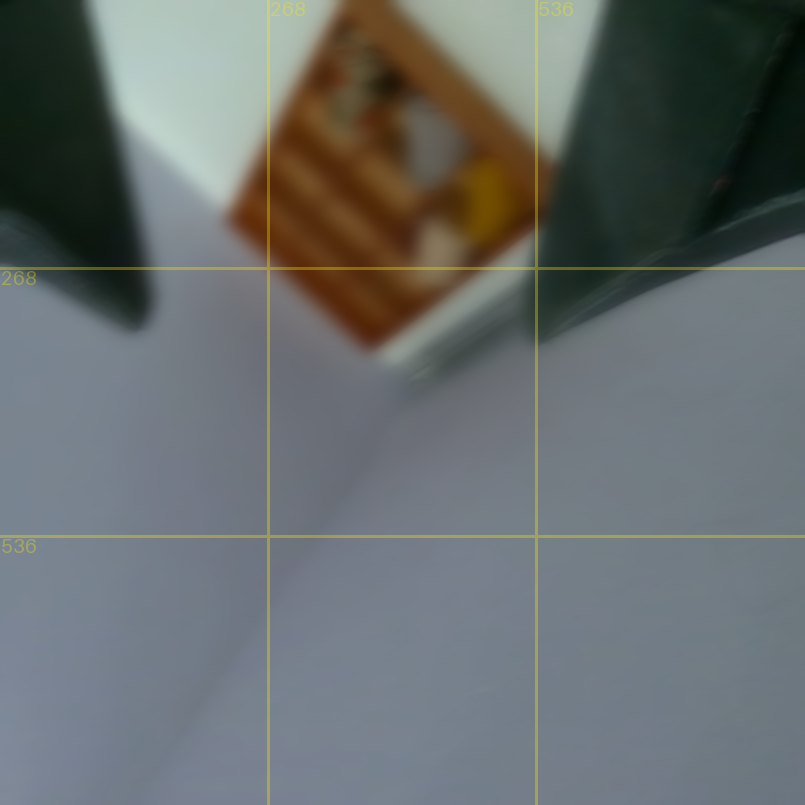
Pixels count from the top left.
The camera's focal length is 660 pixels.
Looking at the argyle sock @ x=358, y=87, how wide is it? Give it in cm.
Around 6.4 cm

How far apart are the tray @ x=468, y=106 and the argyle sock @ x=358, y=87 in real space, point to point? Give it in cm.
Around 9.9 cm

